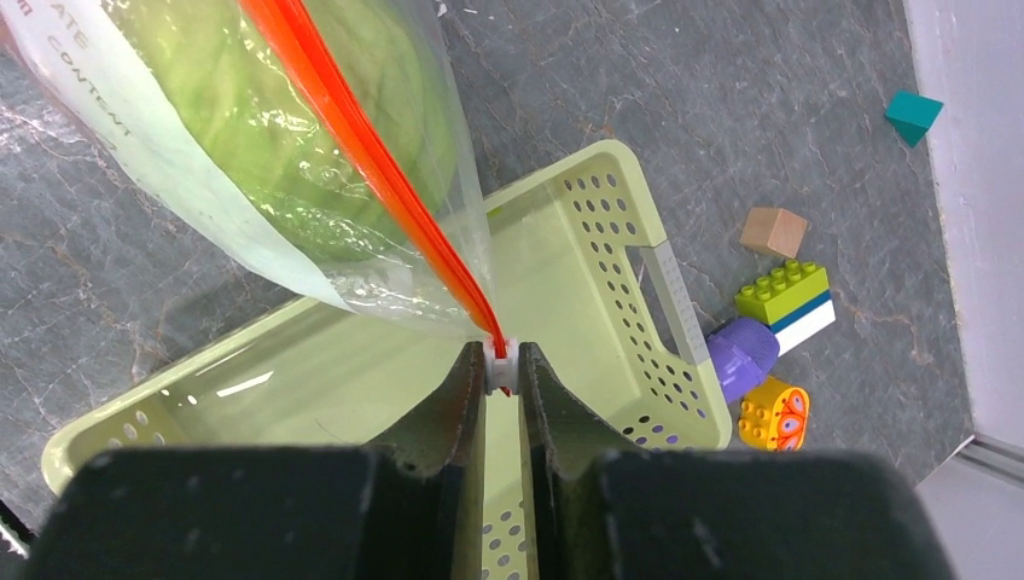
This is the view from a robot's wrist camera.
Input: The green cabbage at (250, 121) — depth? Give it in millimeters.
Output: 114 mm.
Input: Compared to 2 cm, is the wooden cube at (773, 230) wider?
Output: Yep.
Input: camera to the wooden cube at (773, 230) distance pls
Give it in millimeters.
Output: 380 mm.
